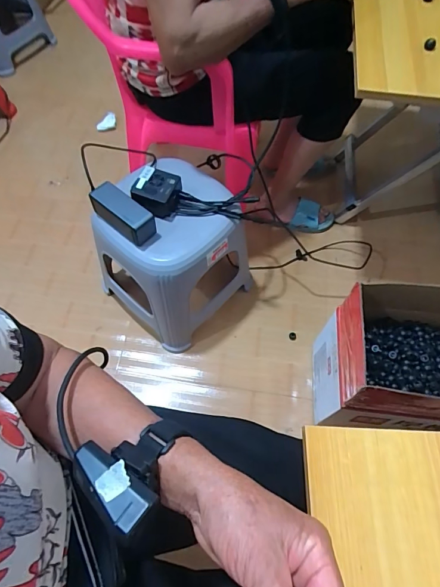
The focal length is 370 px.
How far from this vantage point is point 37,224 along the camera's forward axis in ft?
3.61

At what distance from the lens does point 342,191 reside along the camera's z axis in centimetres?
117.0

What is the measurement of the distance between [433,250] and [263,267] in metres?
0.48

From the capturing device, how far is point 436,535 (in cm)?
31.2

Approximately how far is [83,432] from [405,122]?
1181mm

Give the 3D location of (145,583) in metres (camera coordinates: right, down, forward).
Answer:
(-0.079, 0.308, 0.379)

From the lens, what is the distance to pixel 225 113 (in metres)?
0.78

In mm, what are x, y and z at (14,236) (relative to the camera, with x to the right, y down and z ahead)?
(-605, -167, 1077)

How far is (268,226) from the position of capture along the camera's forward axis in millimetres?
1092

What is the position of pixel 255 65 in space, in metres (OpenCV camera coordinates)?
(0.072, -0.466, 0.777)

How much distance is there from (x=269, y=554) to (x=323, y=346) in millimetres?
628

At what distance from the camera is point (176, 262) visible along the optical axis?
68.7 cm

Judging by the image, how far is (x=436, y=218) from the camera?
1.10m

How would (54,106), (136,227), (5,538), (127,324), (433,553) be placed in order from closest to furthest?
(5,538)
(433,553)
(136,227)
(127,324)
(54,106)

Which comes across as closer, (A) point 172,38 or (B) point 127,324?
(A) point 172,38

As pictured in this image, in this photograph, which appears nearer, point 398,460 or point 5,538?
point 5,538

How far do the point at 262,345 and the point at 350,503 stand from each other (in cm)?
59.5

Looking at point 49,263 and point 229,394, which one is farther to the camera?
point 49,263

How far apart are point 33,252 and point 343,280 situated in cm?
86.3

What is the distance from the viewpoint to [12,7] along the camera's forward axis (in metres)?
1.46

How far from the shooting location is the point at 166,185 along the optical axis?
27.75 inches

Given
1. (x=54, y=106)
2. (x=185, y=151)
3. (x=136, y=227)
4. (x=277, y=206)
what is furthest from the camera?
(x=54, y=106)

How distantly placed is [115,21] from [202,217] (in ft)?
1.25
